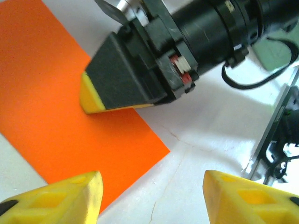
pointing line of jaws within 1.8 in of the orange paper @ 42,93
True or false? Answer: false
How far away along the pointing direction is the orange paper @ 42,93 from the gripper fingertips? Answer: approx. 3.7 in
